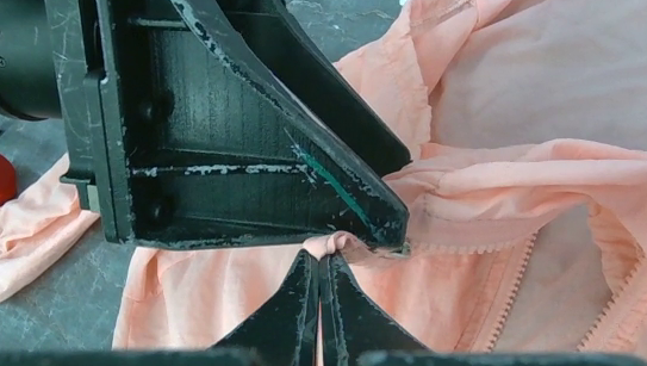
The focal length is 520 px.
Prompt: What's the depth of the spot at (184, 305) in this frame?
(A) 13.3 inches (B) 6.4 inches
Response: A

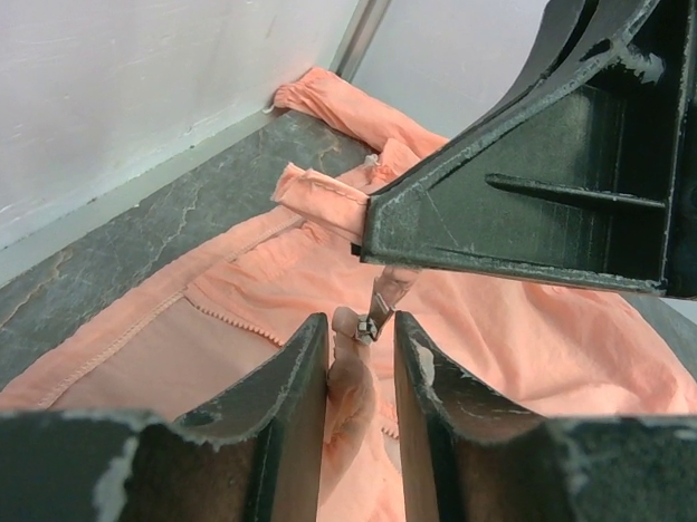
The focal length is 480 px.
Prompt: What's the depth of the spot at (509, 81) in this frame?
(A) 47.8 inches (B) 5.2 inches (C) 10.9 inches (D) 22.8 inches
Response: D

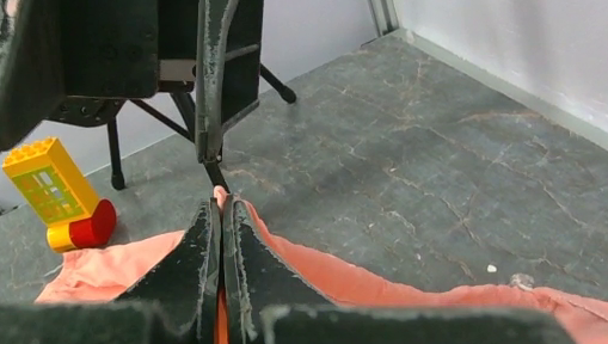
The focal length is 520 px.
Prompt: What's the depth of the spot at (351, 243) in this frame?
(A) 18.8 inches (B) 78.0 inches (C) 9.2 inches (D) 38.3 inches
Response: A

